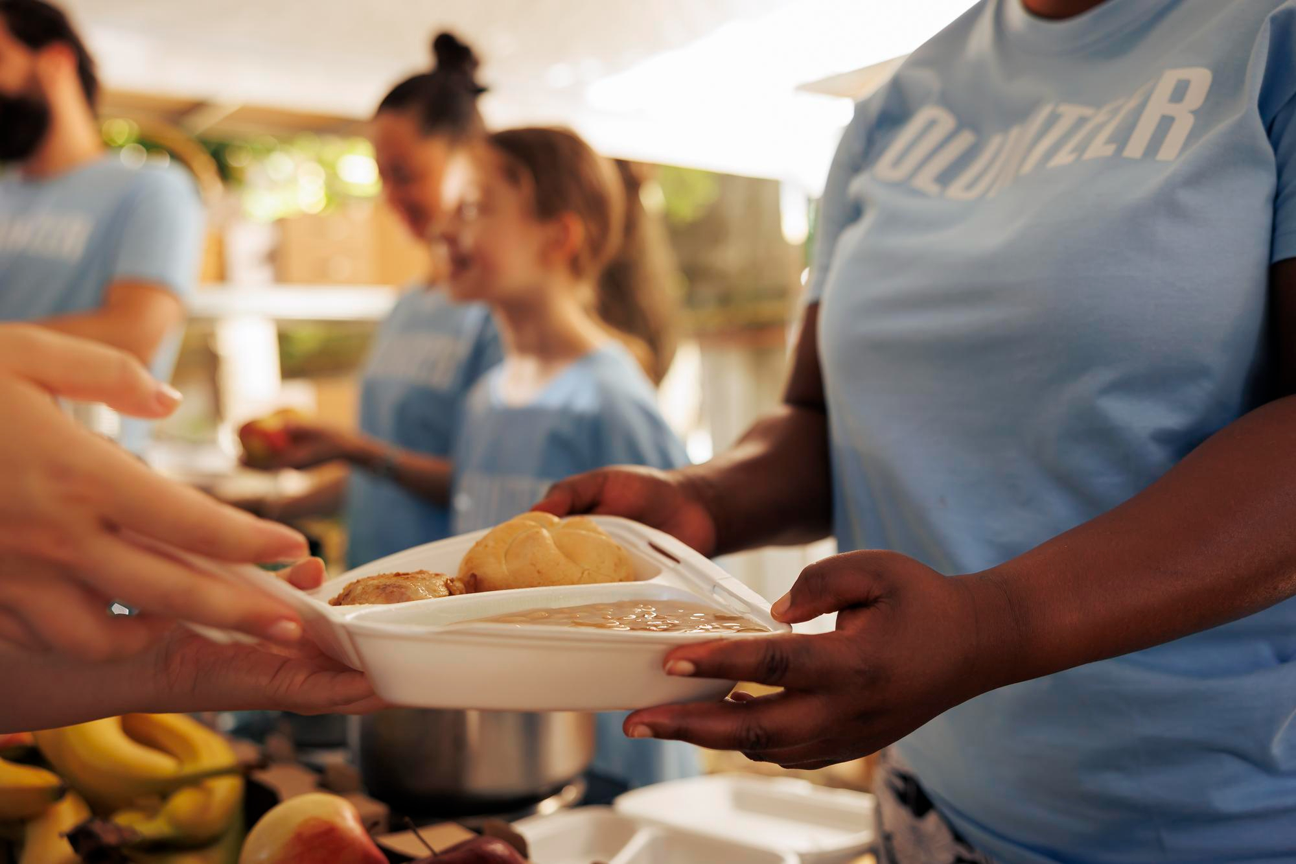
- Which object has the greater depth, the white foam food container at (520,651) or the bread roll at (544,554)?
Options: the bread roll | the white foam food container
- the bread roll
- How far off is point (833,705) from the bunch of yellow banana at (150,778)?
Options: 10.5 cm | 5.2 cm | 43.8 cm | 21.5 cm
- 43.8 cm
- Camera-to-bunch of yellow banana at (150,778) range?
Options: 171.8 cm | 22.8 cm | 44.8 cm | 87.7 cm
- 87.7 cm
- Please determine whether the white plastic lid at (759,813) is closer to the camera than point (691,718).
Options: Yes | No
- No
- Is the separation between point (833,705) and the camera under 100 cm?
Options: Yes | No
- Yes
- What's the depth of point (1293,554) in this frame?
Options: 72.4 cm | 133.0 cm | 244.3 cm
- 72.4 cm
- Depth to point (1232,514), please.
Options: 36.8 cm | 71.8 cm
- 71.8 cm
